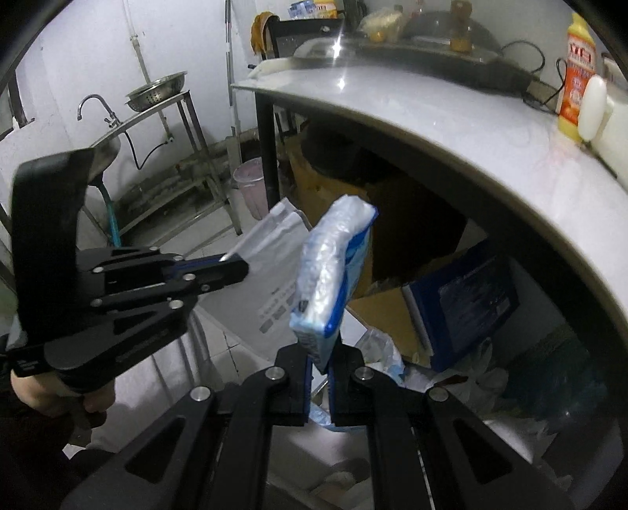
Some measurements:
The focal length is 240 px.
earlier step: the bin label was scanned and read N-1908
which is nearer, the sink stand located at column 152, row 110 or point column 243, row 149 -> sink stand located at column 152, row 110
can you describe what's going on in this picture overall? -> it's a cluttered room with white walls, a curved white-topped table and a metal stand by the wall. black grippers are in the foreground, and a hand is visible at the left. there's a messy pile of boxes and plastic bags under the table.
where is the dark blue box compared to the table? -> the dark blue box is under the table.
From the camera's point of view, is the point located at column 334, row 267 or point column 245, row 72 farther away? -> point column 245, row 72
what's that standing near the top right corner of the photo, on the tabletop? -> it's an orange and yellow bottle, with a white bottle-like item beside it.
what's the real distance the point located at column 334, row 267 to point column 449, row 261
Give it in m. Just the number. -> 0.645
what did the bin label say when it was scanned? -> N-1908
